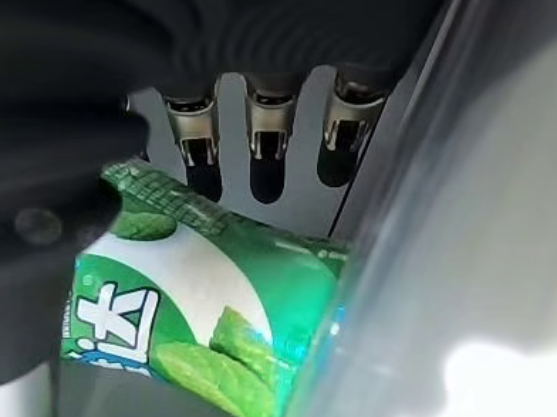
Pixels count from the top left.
<question>Quick one: the spot at (x=411, y=369) or the spot at (x=280, y=241), which is farther out from the camera? Tell me briefly.</question>
<answer>The spot at (x=280, y=241) sits farther back.</answer>
<question>What's the additional depth of the spot at (x=401, y=230) compared with the spot at (x=273, y=12), in centimeters? Tell me briefly.</question>
<answer>It's 2.8cm farther away.</answer>
<question>Camera distance of the spot at (x=490, y=244), in centimeters? Tell me briefly.</question>
<answer>It's about 8.2cm away.</answer>
<question>What's the z-distance of the spot at (x=372, y=282) from the camera, in centimeters? Tell me briefly.</question>
<answer>11.5cm, roughly.</answer>
<question>In this picture, how far from the camera is the spot at (x=370, y=325), in centimeters? Tell me briefly.</question>
<answer>Looks like 11.5cm.</answer>
<question>What distance separates the spot at (x=273, y=12) from the spot at (x=411, y=369), in centimeters? Tell me briefly.</question>
<answer>My estimate is 8.2cm.</answer>
